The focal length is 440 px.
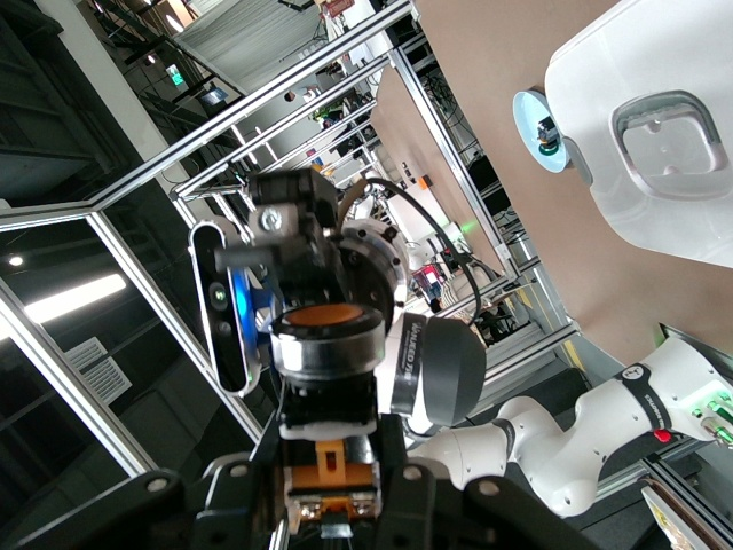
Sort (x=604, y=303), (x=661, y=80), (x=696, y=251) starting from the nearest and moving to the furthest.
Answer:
(x=661, y=80), (x=696, y=251), (x=604, y=303)

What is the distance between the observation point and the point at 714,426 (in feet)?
2.640

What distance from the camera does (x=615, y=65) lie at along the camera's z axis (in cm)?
37.1

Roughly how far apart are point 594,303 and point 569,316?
331 millimetres

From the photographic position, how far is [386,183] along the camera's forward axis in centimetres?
38.2

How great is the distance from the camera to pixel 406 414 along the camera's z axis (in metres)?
0.416

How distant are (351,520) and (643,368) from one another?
2.951 feet

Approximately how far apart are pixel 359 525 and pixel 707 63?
1.139 feet

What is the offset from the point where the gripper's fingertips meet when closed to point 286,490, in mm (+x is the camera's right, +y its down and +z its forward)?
(-14, 5, -30)

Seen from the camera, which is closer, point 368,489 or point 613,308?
point 368,489

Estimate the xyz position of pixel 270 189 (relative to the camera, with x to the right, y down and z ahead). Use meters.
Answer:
(-0.045, -0.040, 0.202)

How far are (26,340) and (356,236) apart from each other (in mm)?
1030

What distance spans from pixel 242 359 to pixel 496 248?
7.072ft

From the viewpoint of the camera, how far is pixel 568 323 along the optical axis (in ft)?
5.074

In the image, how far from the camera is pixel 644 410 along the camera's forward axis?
813 millimetres

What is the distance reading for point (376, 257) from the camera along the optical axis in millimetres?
309

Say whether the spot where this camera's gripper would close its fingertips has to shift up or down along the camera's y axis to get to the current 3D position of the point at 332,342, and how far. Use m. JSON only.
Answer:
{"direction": "up", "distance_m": 0.041}

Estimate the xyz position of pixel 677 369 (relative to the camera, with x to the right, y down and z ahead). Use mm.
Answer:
(567, 171, 808)

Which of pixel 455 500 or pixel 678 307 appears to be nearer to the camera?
pixel 455 500

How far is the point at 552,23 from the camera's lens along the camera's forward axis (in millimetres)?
696

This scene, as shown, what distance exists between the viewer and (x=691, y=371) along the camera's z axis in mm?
795

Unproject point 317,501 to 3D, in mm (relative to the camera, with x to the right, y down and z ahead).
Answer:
(-15, 66, 130)

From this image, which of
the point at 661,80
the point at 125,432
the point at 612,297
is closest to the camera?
the point at 661,80

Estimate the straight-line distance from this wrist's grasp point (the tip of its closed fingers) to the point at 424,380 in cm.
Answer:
24.4

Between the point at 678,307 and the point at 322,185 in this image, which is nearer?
the point at 322,185

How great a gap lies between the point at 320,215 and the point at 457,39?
1.089 metres

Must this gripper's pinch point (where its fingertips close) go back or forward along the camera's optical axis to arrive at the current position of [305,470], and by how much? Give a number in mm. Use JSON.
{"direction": "back", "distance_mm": 32}
